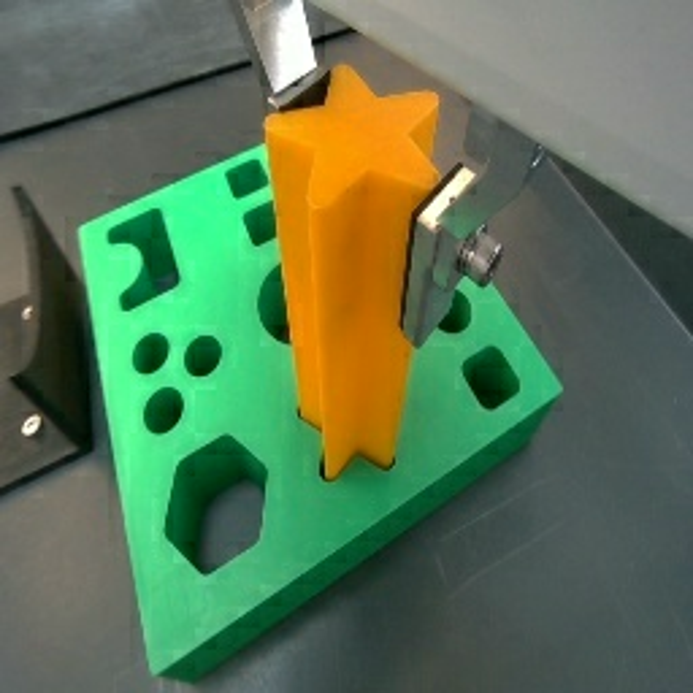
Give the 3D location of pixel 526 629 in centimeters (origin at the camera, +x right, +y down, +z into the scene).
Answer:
(10.2, 11.6, 22.8)

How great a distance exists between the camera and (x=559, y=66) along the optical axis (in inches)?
2.73

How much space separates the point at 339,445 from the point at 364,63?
37.1 cm

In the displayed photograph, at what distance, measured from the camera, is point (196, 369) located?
0.261 meters

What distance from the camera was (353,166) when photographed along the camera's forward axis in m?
0.117

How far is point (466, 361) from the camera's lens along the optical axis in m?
0.245

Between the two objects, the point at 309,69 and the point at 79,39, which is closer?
the point at 309,69

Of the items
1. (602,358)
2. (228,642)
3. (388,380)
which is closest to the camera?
(388,380)

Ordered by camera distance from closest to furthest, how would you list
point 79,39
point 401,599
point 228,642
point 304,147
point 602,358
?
1. point 304,147
2. point 228,642
3. point 401,599
4. point 602,358
5. point 79,39

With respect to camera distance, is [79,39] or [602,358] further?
[79,39]

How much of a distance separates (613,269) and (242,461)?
300 mm

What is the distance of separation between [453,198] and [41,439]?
286mm

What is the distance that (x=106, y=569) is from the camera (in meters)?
0.245

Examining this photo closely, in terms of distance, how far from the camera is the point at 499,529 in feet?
0.820

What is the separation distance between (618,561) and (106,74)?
0.530 meters

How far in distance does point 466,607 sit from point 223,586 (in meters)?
0.133

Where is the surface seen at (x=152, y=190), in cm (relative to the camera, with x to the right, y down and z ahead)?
(-16.8, -10.5, 37.9)

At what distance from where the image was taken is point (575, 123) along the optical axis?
72mm

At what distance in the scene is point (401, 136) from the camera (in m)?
0.124

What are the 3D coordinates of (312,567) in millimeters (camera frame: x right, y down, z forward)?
(-12, 77, 196)

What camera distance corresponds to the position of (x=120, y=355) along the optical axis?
24.8 centimetres

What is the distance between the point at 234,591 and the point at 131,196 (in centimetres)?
29.6
